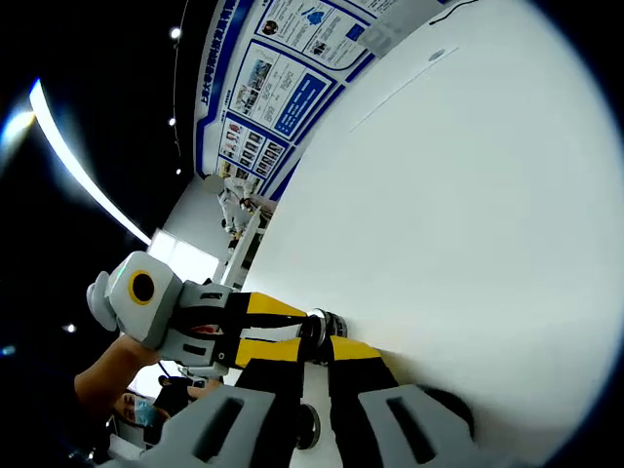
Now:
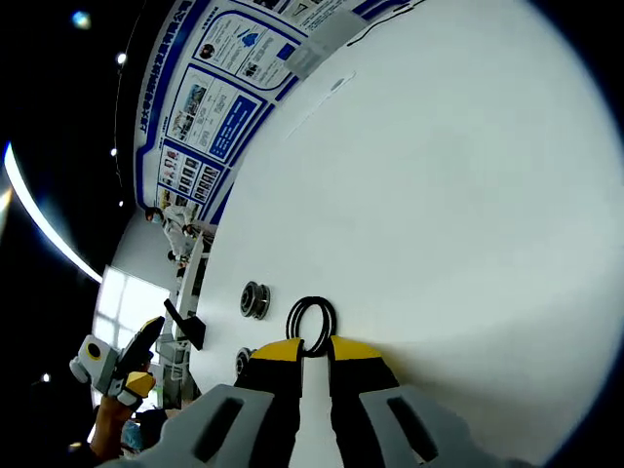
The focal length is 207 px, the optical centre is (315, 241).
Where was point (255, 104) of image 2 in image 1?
[325, 84]
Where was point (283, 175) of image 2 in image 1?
[372, 153]
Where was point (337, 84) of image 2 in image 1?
[436, 55]
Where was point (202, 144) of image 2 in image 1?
[267, 120]
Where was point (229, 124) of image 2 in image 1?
[296, 101]
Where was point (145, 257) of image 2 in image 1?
[198, 225]
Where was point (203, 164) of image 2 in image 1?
[267, 139]
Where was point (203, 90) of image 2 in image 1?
[268, 65]
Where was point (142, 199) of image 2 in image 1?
[201, 168]
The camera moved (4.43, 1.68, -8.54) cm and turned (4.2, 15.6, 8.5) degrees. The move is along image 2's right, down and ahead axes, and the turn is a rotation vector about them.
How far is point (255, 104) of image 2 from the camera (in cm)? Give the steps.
Same point in image 1: (325, 84)
Lens distortion: too large to triangulate
Estimated depth: about 181.2 cm
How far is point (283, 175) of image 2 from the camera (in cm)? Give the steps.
Same point in image 1: (372, 153)
Lens distortion: too large to triangulate
Estimated depth: about 33.8 cm
